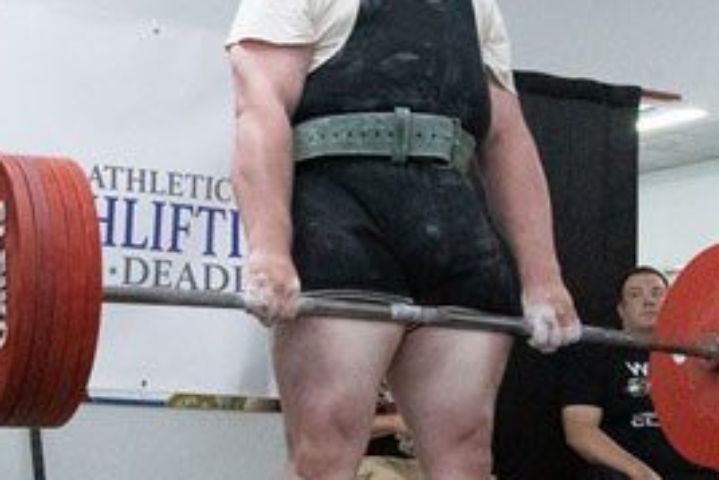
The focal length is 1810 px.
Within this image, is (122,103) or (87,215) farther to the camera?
(122,103)

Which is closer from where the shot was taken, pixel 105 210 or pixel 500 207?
pixel 500 207

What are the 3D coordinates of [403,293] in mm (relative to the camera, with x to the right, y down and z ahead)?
(63, 76, 2549)

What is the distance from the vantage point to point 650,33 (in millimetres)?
5795

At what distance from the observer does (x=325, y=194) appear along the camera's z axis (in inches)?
100

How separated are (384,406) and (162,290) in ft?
7.87

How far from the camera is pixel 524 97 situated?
5375mm

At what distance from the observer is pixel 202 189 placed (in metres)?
5.00

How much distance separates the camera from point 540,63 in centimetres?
558

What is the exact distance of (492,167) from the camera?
2739mm

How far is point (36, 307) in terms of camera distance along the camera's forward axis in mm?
2329

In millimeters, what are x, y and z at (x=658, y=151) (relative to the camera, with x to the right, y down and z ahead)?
(945, -280, 5702)

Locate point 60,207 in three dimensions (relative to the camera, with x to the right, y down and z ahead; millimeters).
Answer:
(-393, -42, 2384)

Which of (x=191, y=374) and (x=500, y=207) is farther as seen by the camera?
(x=191, y=374)

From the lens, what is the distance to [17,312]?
2333 mm

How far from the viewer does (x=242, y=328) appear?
498 centimetres

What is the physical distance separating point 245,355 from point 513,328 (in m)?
2.50

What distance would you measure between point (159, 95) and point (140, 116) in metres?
0.08

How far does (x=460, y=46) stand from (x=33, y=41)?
8.07 ft

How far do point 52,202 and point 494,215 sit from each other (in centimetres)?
75

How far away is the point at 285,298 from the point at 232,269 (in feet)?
8.71
